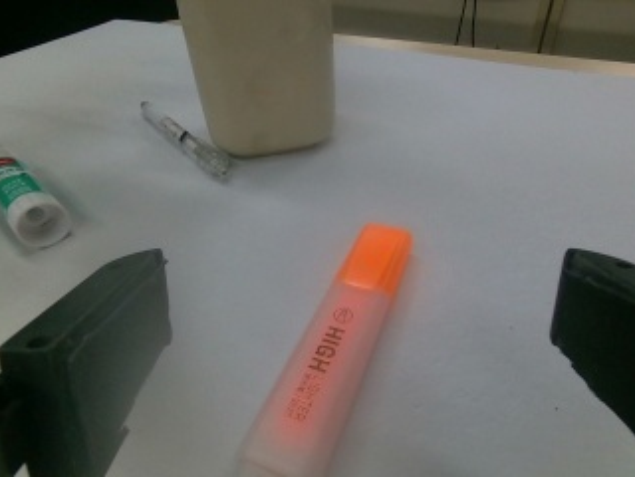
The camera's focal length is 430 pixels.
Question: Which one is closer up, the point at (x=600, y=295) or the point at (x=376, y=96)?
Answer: The point at (x=600, y=295), I think.

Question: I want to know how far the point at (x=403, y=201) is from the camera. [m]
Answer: Around 0.230 meters.

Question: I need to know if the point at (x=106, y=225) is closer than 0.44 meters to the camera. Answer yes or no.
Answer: yes

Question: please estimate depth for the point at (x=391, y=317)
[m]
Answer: Approximately 0.172 meters.

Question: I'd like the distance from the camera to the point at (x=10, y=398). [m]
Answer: 0.060 meters.

